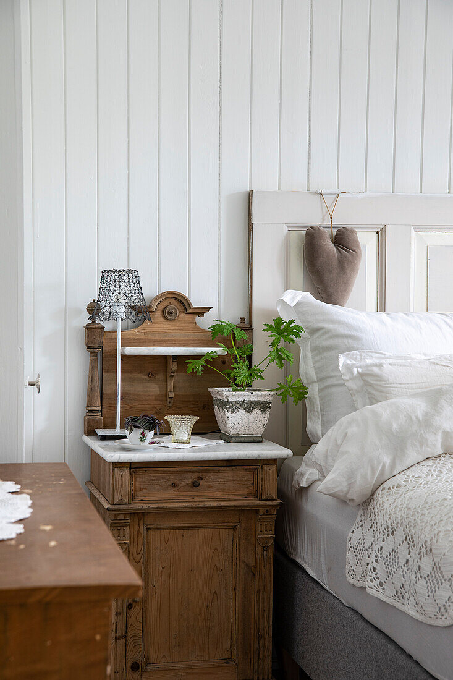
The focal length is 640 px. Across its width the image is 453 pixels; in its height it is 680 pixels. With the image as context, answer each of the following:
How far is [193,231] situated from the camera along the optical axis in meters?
2.32

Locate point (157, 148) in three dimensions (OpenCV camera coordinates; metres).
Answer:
(-0.25, -0.69, 2.29)

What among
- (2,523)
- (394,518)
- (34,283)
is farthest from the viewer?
(34,283)

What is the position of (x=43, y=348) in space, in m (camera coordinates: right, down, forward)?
(-0.63, 0.03, 2.20)

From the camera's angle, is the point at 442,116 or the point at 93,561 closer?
the point at 93,561

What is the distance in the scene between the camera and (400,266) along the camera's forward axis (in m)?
2.43

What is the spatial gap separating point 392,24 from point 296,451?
1683 mm

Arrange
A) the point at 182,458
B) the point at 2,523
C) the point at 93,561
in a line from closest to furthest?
the point at 93,561 < the point at 2,523 < the point at 182,458

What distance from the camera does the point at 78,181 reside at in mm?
2230

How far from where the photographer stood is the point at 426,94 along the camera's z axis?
2.51 meters

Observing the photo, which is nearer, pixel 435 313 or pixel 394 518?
pixel 394 518

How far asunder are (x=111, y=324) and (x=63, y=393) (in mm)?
292

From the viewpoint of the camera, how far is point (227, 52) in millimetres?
2338

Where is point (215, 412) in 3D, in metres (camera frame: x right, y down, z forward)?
(-0.04, 0.24, 2.12)

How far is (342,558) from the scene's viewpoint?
1.63 m

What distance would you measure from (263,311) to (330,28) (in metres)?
1.12

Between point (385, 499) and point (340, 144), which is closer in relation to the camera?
point (385, 499)

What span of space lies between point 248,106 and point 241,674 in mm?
1917

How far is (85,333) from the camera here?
7.13 feet

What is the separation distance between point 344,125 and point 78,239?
110 centimetres

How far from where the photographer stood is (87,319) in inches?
87.4

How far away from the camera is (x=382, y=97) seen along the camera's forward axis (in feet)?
8.10

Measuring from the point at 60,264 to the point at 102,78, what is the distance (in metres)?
0.68
